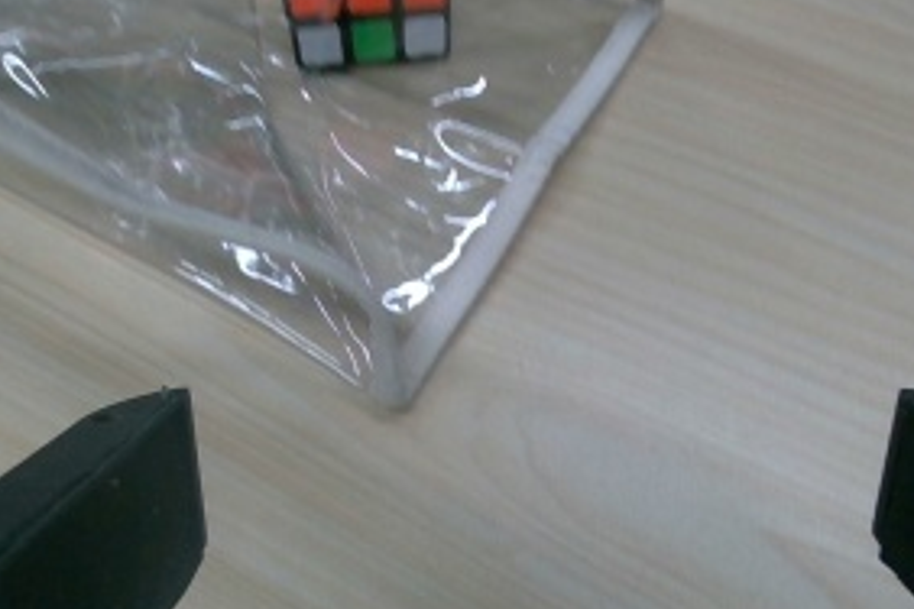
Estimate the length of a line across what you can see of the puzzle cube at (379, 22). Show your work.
Physical size: about 5.5 cm
Opposite edges: (290, 22), (448, 22)
Size in pixels = 448 - 290 = 158 px
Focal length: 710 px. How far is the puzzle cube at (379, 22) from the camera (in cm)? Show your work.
Depth = focal length * physical size / size in pixels = 710 * 5.5 / 158 = 24.7 cm
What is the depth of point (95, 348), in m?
0.20
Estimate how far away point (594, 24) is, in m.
0.28
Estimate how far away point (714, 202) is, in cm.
23.3
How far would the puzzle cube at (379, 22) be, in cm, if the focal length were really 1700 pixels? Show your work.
Depth = focal length * physical size / size in pixels = 1700 * 5.5 / 158 = 59.2 cm
